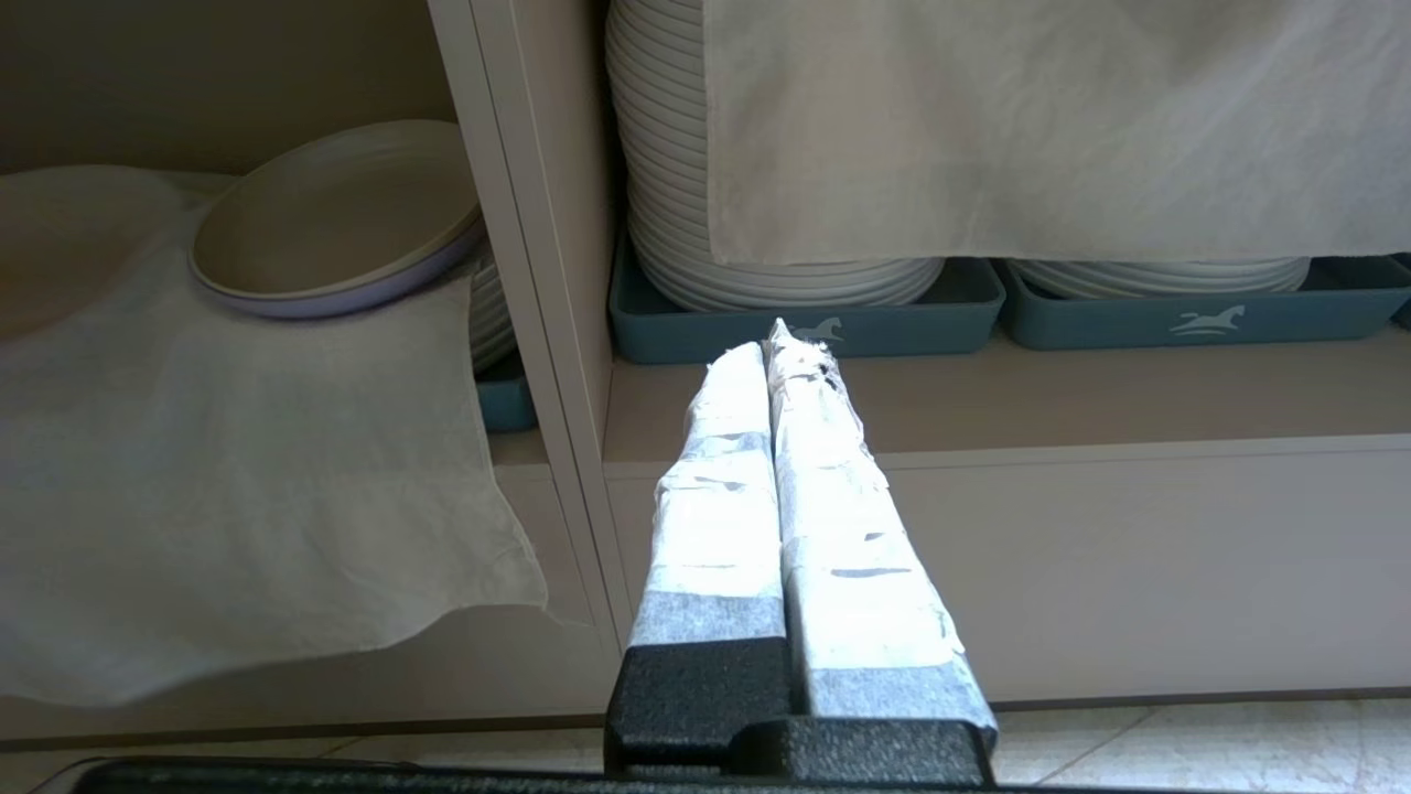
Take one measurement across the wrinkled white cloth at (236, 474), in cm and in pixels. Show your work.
Real size ≈ 31.4 cm
Opposite edges: (182, 219), (277, 661)
Size in the image = √((277 − 182)² + (661 − 219)²) = 452 px
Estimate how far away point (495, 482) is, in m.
0.425
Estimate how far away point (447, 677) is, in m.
0.587
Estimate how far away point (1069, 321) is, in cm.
45.5
